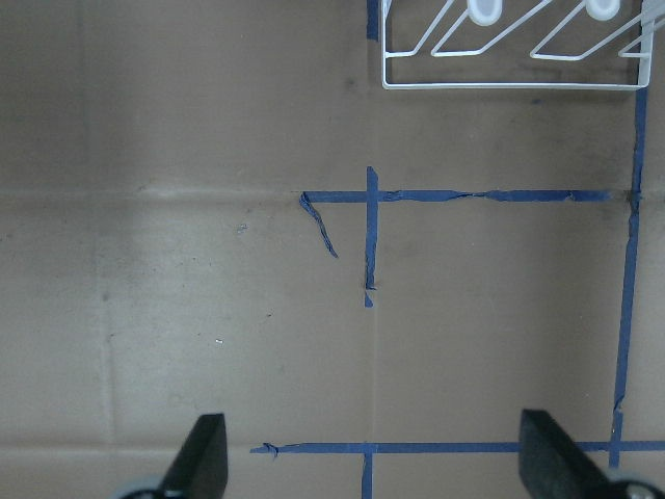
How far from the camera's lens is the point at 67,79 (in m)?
0.423

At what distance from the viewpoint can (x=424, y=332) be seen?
1.487 ft

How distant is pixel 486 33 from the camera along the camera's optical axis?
41.9cm

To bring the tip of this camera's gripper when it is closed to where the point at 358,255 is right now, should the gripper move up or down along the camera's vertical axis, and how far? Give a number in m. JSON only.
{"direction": "up", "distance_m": 0.052}

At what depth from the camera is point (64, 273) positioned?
1.458ft

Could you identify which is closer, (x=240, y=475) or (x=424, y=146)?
(x=424, y=146)

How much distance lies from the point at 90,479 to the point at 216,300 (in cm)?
22.0

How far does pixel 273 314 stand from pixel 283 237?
0.073 m

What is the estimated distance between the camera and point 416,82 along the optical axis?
1.392 ft

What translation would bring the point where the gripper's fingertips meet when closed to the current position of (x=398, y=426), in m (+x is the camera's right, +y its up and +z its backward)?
(0.050, -0.113, -0.305)

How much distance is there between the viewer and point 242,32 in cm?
41.9

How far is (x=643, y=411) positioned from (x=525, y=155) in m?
0.274

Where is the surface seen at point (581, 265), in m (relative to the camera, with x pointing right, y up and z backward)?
(0.228, -0.015, -0.446)

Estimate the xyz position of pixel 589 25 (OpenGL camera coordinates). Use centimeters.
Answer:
(22.2, 19.5, -41.8)

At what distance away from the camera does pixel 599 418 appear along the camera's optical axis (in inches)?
18.30

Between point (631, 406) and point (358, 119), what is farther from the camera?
point (631, 406)

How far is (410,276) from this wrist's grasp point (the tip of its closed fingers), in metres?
0.294

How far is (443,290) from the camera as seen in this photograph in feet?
1.472

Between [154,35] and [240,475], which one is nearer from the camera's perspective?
[154,35]

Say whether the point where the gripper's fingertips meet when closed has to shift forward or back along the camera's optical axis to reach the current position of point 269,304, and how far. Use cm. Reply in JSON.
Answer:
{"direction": "forward", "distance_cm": 28.9}

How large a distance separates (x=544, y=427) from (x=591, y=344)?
0.376 metres

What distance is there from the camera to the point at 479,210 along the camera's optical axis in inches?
17.30

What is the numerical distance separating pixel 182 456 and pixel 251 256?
33.0cm

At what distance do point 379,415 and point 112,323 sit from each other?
266 mm

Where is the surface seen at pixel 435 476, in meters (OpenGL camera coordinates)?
(0.099, -0.221, -0.470)
